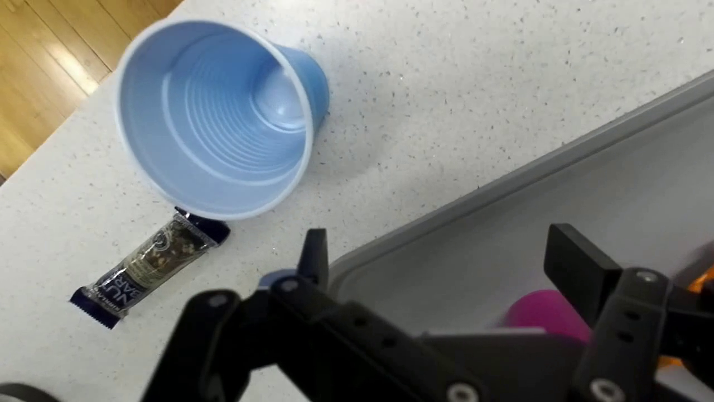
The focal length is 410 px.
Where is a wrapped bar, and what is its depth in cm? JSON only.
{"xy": [153, 264], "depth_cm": 33.8}
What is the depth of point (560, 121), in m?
0.276
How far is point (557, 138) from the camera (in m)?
0.281
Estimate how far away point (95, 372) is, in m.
0.421
